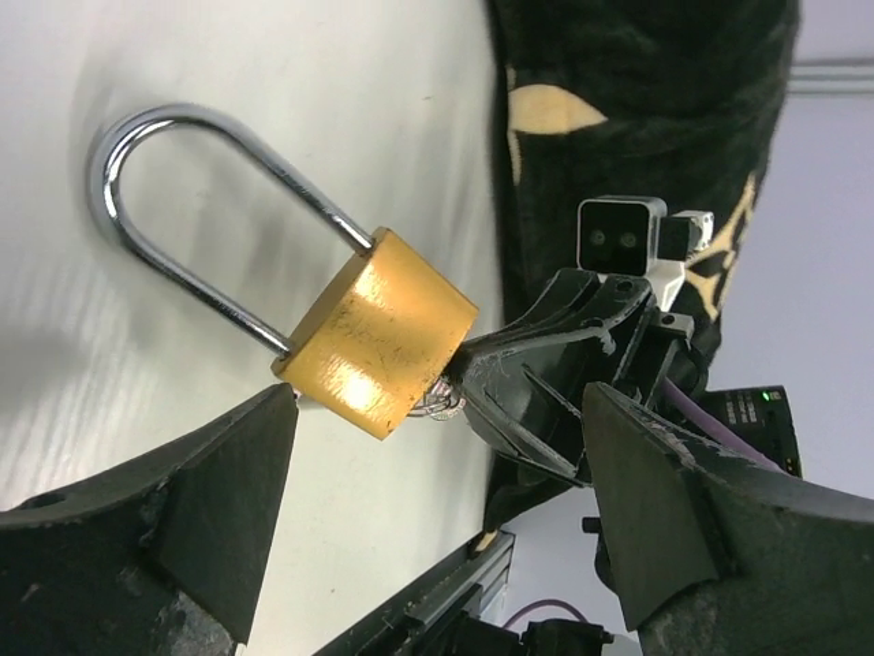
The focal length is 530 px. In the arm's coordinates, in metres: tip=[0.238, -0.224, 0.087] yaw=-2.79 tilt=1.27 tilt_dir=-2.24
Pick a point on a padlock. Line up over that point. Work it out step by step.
Padlock: pixel (377, 340)
Going straight down, the gripper lands at: (338, 379)
Error right in the image ≈ 0.011 m
Error up in the image ≈ 0.010 m
Image right, in the arm's axes = (cos(yaw), sin(yaw)) = (cos(-2.79), sin(-2.79)) = (-0.939, -0.344)
Image up, in the arm's axes = (-sin(yaw), cos(yaw)) = (0.344, -0.939)
Move = error right · image right + error up · image up = 0.011 · (-0.939, -0.344) + 0.010 · (0.344, -0.939) = (-0.007, -0.013) m
New position = tip + move = (0.238, -0.224) + (-0.007, -0.013) = (0.231, -0.237) m
Distance to move = √((-0.007)² + (-0.013)²) = 0.015 m
Lined up to begin with (within 0.02 m)? 0.015 < 0.02, so yes
